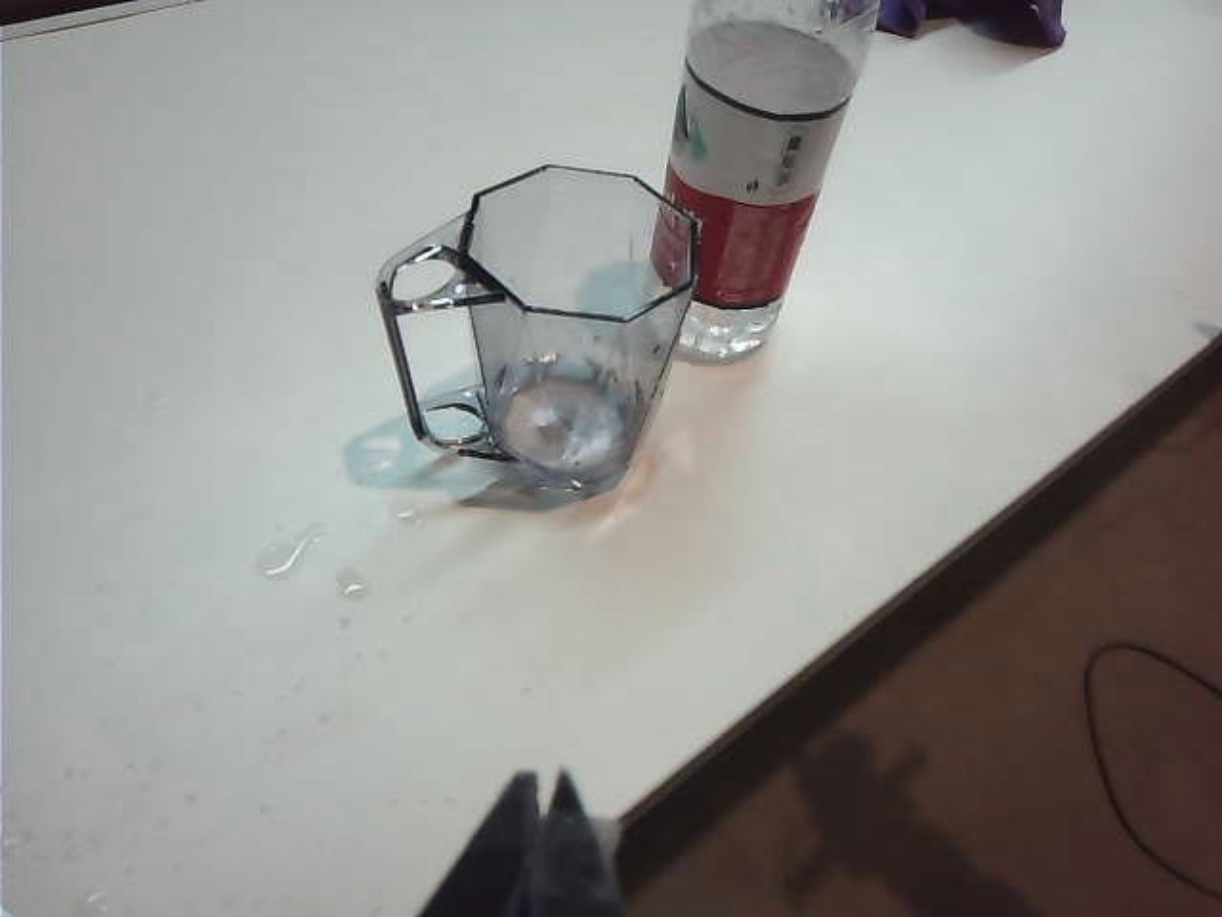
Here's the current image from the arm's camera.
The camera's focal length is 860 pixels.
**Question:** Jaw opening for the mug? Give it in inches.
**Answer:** 4.0 inches

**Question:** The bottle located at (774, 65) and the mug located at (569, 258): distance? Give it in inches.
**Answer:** 3.9 inches

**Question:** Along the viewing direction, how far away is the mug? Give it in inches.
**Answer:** 13.0 inches

